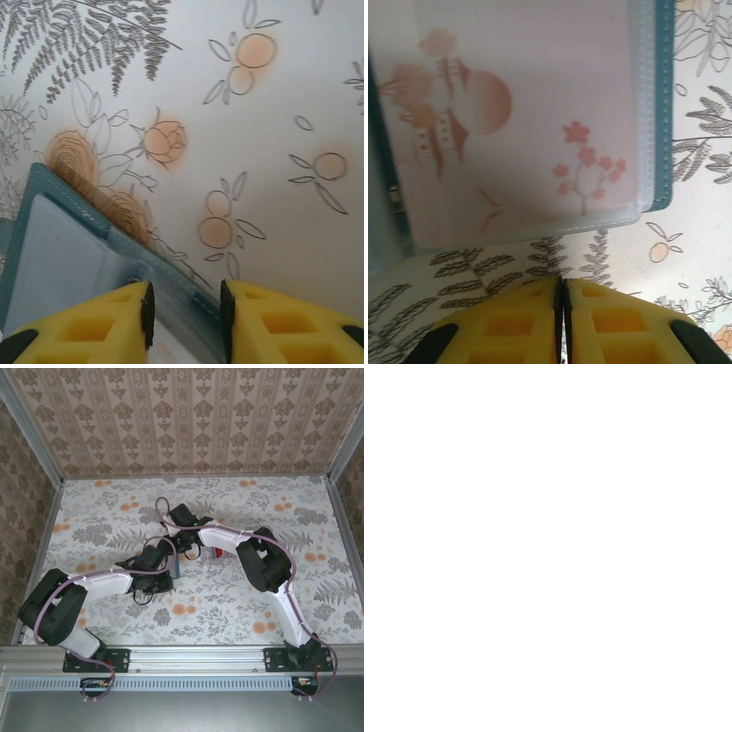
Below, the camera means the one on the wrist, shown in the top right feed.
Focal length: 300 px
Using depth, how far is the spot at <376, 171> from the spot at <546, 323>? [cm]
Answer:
5.2 centimeters.
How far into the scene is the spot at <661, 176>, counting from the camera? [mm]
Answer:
95 millimeters.
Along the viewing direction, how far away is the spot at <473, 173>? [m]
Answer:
0.064 meters.
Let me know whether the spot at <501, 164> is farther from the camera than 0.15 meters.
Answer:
No.
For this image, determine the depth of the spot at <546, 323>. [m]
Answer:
0.070 meters.
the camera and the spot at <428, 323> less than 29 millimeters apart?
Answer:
No.
